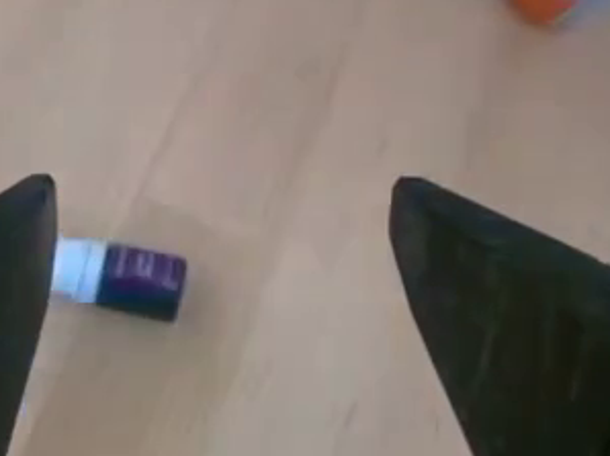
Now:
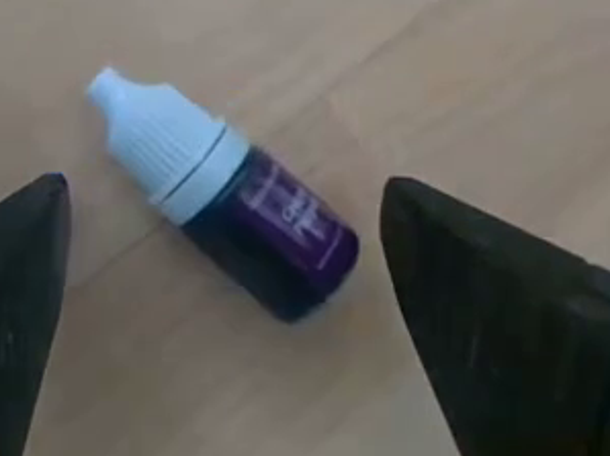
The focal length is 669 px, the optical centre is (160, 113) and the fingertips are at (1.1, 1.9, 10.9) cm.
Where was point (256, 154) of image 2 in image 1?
[112, 246]
